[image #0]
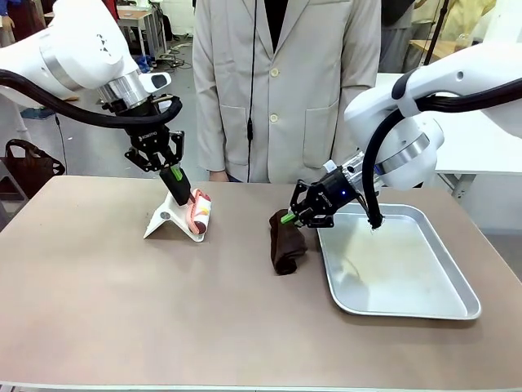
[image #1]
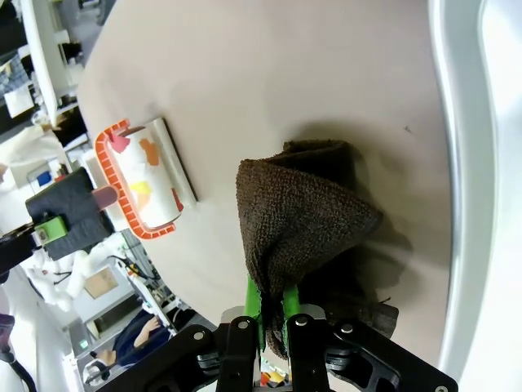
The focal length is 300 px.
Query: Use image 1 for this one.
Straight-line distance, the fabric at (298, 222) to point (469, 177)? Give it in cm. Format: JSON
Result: {"value_cm": 7.3}
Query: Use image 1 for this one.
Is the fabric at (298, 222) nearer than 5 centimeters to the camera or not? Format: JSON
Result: {"value": false}
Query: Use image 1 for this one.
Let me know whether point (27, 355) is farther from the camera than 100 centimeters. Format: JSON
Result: {"value": true}
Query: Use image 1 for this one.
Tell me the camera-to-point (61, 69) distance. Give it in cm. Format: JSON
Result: {"value_cm": 117.2}
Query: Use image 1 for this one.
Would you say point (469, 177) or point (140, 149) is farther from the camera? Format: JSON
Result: {"value": "point (140, 149)"}
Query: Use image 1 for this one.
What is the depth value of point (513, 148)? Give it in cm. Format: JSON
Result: {"value_cm": 9.0}
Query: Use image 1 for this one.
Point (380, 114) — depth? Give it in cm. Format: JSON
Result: {"value_cm": 13.8}
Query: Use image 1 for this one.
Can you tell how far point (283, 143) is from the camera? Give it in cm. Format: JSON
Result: {"value_cm": 20.0}
